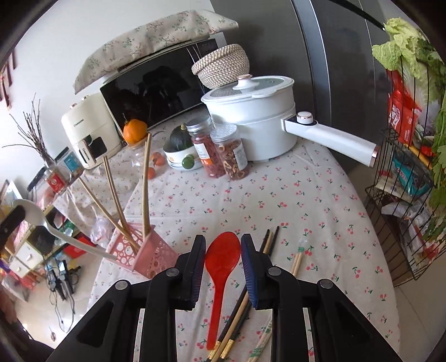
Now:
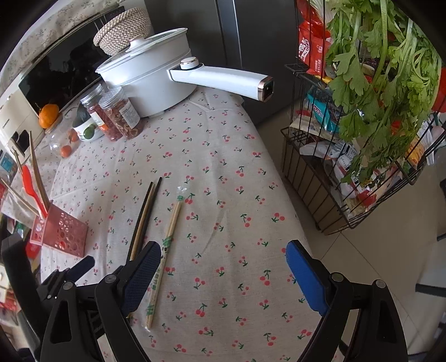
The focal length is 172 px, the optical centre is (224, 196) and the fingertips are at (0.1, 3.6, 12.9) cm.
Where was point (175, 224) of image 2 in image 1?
[297, 273]
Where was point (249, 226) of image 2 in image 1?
[358, 277]
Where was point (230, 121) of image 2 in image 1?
[335, 180]
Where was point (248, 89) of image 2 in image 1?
[362, 155]
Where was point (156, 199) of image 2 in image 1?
[274, 248]
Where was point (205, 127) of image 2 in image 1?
[314, 183]
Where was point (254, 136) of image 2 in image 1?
[356, 196]
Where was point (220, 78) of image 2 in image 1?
[338, 140]
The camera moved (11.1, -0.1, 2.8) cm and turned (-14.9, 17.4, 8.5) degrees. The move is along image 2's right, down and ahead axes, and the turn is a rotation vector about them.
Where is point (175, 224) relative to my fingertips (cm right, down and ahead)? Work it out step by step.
Match in image 1: (297, 273)
Lens distortion: too large to triangulate
Depth ≈ 23.3 cm
Right of the camera ≈ -6.9 cm
Down from the camera ≈ 4.0 cm
Offset = (right, down, depth) - fingertips = (-6.9, 4.0, 23.3) - (0.1, 3.6, 12.9) = (-7.0, 0.4, 10.4) cm
Is that point where the fingertips would close? no
